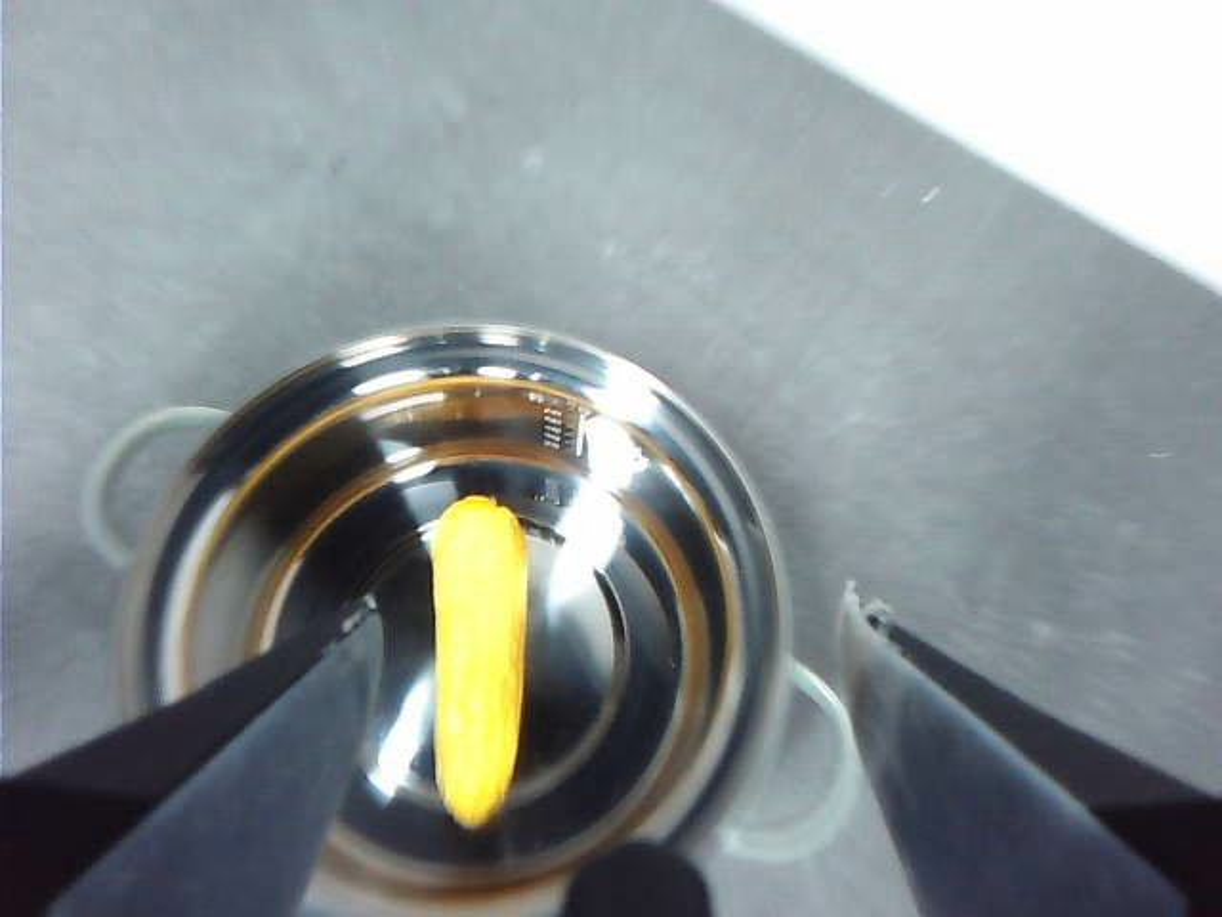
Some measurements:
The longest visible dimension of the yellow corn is 5.1 inches.
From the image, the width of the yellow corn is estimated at 1.5 inches.
